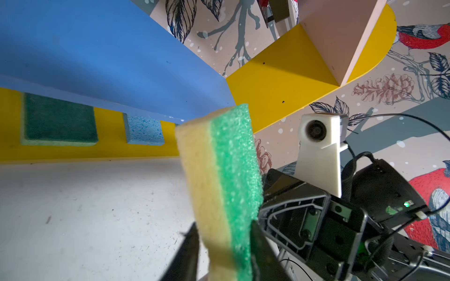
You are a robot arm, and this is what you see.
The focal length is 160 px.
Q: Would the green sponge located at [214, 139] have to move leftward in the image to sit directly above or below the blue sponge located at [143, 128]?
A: yes
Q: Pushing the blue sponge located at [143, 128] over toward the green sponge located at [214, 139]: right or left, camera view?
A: right
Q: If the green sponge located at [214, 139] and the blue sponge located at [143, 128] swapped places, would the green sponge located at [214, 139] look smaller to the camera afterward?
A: yes
